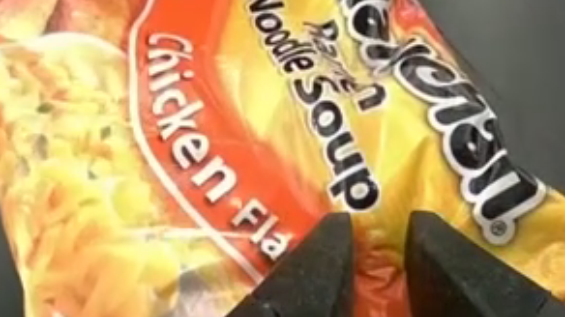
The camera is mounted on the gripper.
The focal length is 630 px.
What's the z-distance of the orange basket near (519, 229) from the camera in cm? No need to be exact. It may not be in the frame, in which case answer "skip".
skip
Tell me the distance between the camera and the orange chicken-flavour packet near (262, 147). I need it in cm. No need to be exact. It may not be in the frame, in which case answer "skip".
From the viewpoint of this photo, the orange chicken-flavour packet near (262, 147) is 10 cm away.
